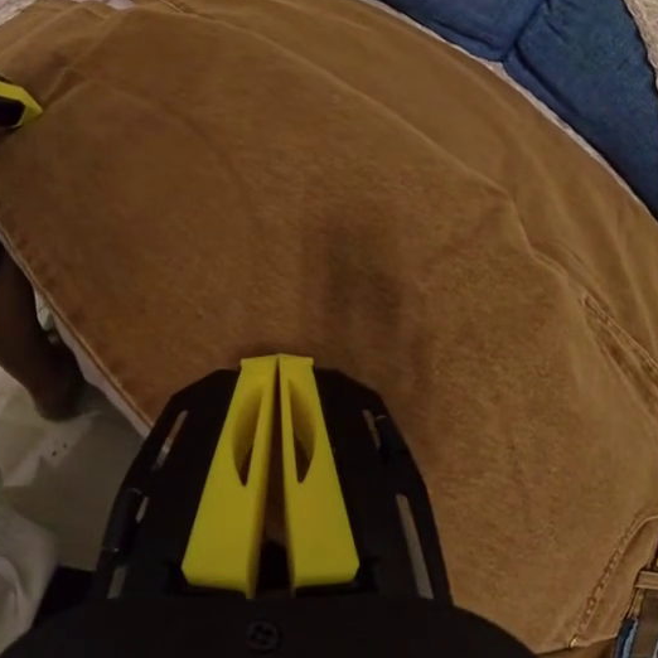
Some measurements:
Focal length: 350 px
Query: Not the pixel distance, the real one: how far is the point at (352, 346) from the point at (8, 180)?
Result: 308 mm
Query: how far away is the point at (8, 180) from the camera in this shot
Result: 204 mm
Query: distance from camera to the point at (72, 271)?
Result: 194 mm
Query: How far does the camera sit from the point at (497, 285)?
Result: 226 mm
